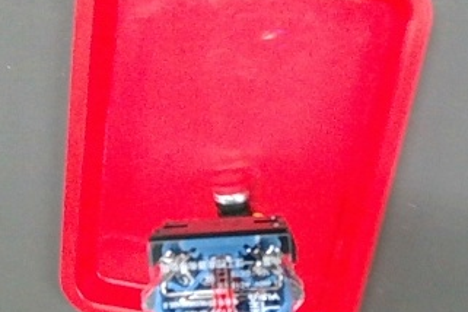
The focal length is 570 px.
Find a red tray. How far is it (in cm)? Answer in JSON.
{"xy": [244, 63], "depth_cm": 46.0}
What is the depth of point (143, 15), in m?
0.449
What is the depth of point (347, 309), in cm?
51.7
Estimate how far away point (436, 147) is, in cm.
48.0
